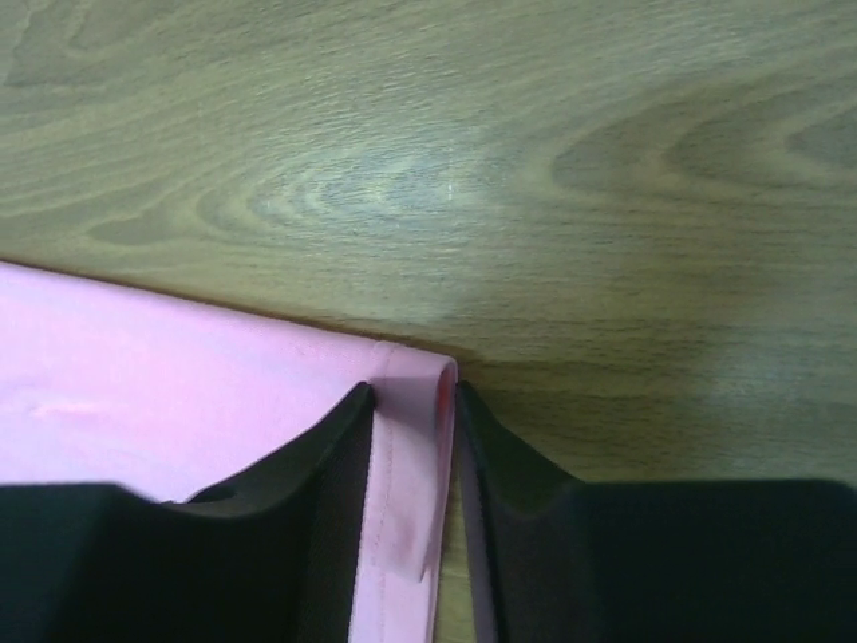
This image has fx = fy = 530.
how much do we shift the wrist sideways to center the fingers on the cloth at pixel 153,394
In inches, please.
Left: 3.9 in.
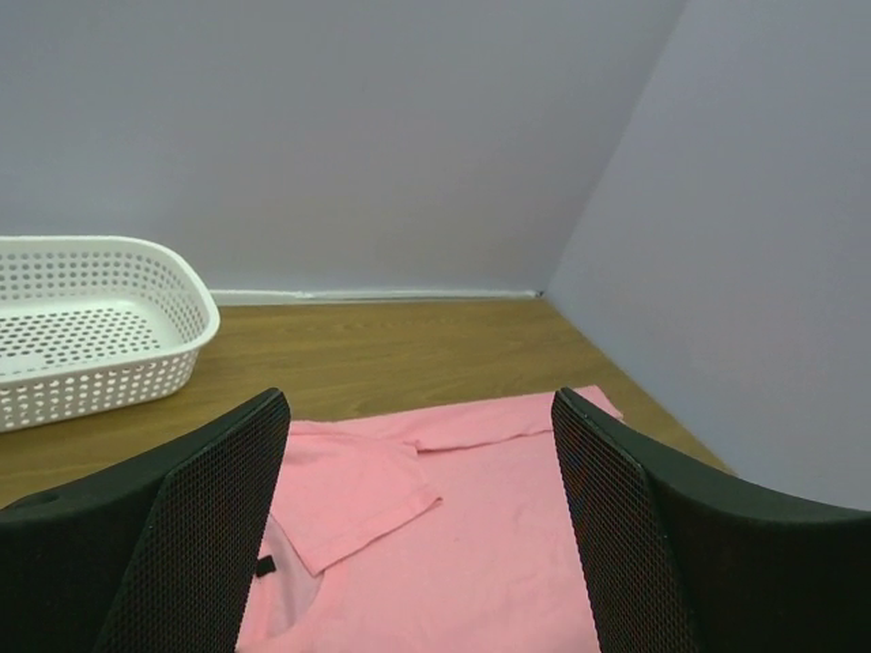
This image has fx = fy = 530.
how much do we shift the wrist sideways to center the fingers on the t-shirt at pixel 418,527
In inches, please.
Left: 0.6 in.
